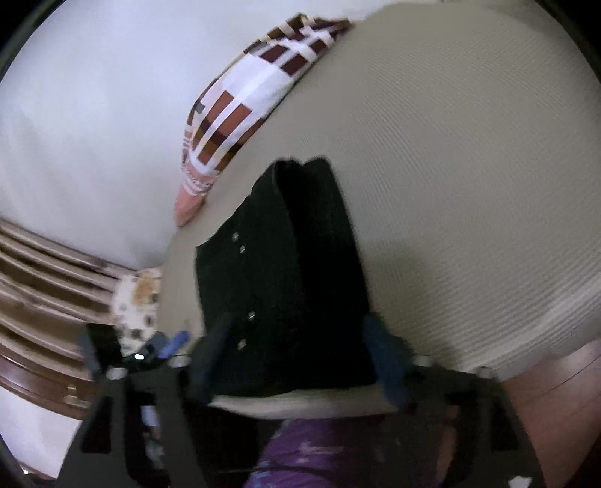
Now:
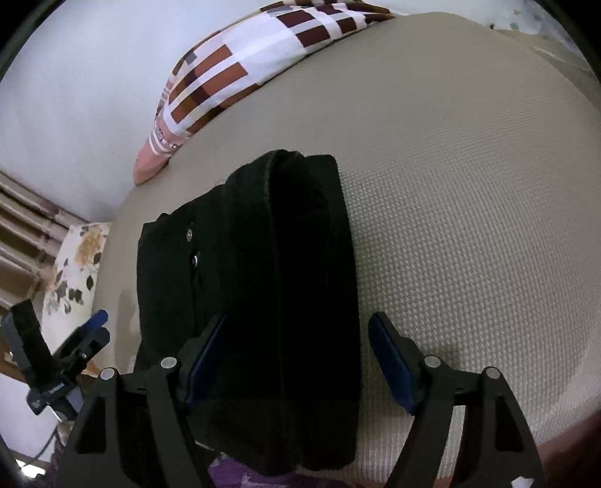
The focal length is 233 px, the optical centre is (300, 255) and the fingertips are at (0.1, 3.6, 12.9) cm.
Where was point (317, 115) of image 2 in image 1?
[314, 132]
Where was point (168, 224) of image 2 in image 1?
[217, 235]
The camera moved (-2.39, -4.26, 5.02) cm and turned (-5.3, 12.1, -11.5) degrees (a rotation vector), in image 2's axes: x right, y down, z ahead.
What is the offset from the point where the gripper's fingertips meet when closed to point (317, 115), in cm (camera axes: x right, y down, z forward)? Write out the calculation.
In image 1: (314, 132)
Lens distortion: too large to triangulate
Estimated depth: about 23.1 cm
Right of the camera: about 1.9 cm
Down from the camera: about -16.0 cm
From the fingertips = (right, down, depth) - fingertips = (1.9, -16.0, 23.1) - (0.1, 3.6, 12.9) = (1.8, -19.6, 10.2) cm
Between the fingers? no
